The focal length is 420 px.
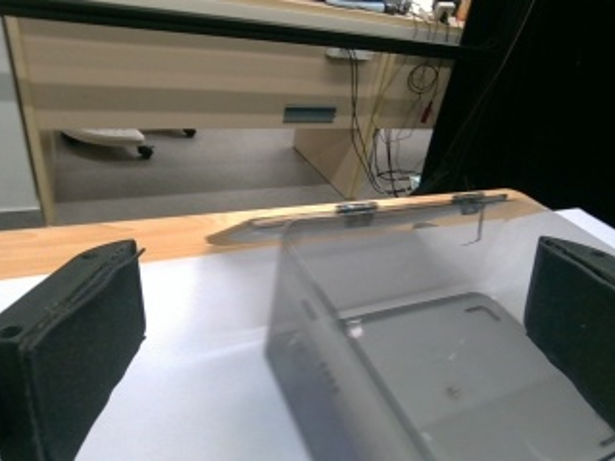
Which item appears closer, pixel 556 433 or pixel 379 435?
pixel 379 435

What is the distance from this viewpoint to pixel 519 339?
347 mm

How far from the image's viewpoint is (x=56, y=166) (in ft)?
5.47

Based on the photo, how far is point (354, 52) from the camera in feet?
4.65

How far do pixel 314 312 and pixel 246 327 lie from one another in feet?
0.37

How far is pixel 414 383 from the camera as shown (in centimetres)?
28.9

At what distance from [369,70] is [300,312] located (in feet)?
4.69

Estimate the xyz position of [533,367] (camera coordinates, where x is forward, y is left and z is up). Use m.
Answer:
(0.322, -0.171, -0.105)

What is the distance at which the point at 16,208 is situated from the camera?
49.25 inches

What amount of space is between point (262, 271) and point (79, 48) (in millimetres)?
1066

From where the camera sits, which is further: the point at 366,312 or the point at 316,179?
the point at 316,179

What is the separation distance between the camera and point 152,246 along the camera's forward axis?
39.0 cm

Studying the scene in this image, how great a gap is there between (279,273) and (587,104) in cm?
139.3

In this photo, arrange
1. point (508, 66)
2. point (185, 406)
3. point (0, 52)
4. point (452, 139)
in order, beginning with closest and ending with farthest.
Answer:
point (185, 406) → point (0, 52) → point (508, 66) → point (452, 139)

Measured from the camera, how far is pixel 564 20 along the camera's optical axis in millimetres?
1240

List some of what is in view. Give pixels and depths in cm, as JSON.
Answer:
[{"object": "box", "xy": [421, 346], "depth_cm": 32.0}]

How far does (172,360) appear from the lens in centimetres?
26.7

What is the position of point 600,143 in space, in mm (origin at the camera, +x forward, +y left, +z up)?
(1254, -863, 258)
